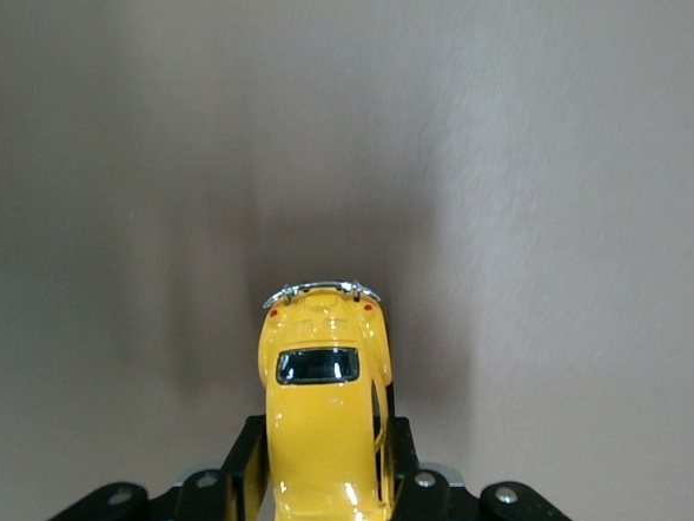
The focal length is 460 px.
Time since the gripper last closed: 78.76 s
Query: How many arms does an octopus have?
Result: Eight arms
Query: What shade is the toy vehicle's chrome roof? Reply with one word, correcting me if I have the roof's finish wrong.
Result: Yellow
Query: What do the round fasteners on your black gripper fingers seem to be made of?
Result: They seem to be made of shiny metal.
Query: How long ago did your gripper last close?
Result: My gripper last closed 78.76 seconds ago.
Query: Would you say point (17, 34) or the yellow beetle car seen at (324, 423) is farther from the camera?
Result: Point (17, 34)
Query: Estimate the distance that separates point (573, 353) and the yellow beetle car seen at (324, 423).
Result: 9.9cm
Query: What's the straight distance from point (220, 4) over to point (96, 409)?
Result: 16.7cm
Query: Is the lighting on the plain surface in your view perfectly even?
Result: No, there are soft, dark shadows across the middle and left of the surface.
